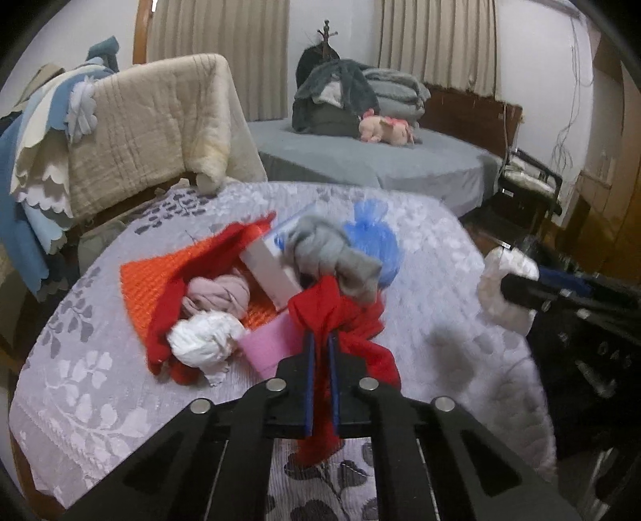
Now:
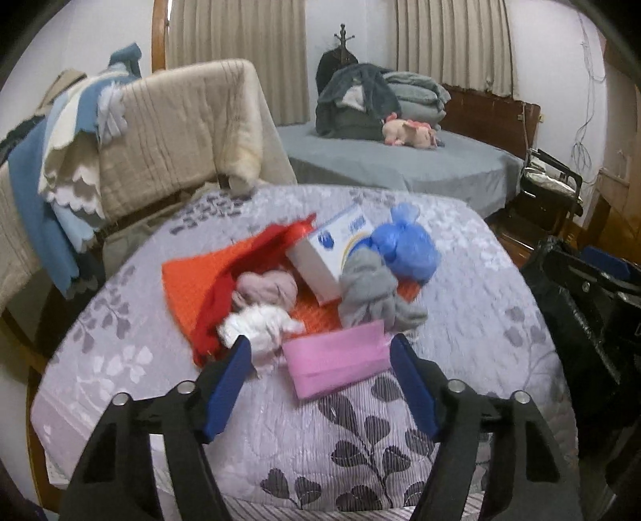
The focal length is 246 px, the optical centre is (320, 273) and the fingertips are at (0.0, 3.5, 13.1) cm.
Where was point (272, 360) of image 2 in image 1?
[224, 368]
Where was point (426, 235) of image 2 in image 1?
[389, 235]
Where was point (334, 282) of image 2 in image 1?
[291, 286]
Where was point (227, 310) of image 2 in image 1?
[176, 317]
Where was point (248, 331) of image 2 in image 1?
[194, 340]
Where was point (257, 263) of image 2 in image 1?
[211, 266]
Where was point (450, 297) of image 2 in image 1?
[416, 301]
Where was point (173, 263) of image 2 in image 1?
[131, 265]
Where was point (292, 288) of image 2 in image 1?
[243, 294]
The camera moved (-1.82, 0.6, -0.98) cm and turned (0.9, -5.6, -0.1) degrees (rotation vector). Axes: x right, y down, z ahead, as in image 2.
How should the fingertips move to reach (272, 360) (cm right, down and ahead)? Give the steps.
Match in image 1: (224, 368)
Lens distortion: too large to triangulate
Depth by eye: about 17.3 cm
Right of the camera: about -3.6 cm
Down from the camera: about 6.5 cm
From the fingertips = (right, down, depth) - fingertips = (-3.6, 6.5, 17.3) - (0.0, 3.5, 13.1) = (-3.6, 3.0, 4.2) cm
Between the fingers? no
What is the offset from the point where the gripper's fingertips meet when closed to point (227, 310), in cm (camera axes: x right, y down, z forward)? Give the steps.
Match in image 1: (176, 317)
Lens distortion: too large to triangulate
Depth by eye: about 15.7 cm
Right of the camera: about -6.3 cm
Down from the camera: about 2.5 cm
From the fingertips = (right, down, depth) - fingertips = (-6.3, 2.5, 15.7) - (0.0, 3.5, 13.1) = (-6.3, -1.0, 2.6) cm
Between the fingers? no
